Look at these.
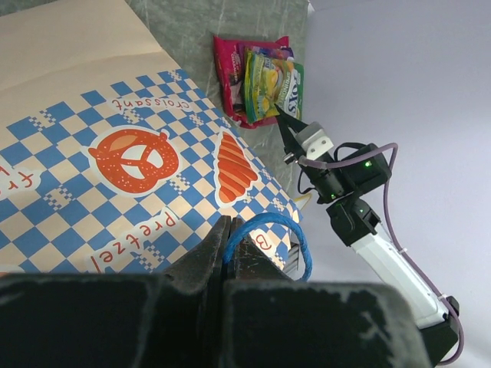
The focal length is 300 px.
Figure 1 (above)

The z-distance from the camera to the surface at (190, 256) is 9.6 cm.
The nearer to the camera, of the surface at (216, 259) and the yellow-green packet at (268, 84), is the surface at (216, 259).
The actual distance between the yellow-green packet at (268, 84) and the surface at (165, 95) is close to 35.1 cm.
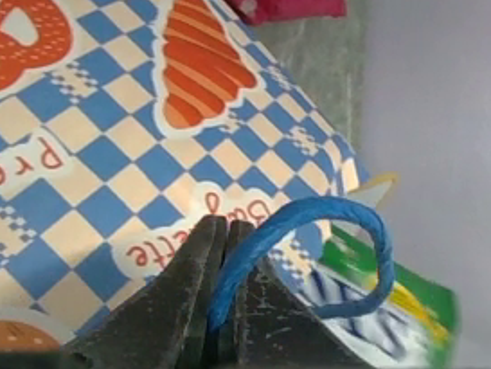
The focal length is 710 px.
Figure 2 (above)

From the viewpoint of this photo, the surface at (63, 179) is 19.2 cm away.
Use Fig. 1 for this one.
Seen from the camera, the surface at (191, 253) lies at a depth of 9.8 cm.
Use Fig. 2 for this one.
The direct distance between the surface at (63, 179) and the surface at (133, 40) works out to 5.8 cm.
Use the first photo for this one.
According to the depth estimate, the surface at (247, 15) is 60.6 cm from the camera.
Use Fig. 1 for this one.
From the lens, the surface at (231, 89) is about 54.6 cm away.
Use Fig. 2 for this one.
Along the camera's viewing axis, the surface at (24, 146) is 19.1 cm out.
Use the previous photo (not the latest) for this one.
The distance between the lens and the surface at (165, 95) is 23.6 cm.
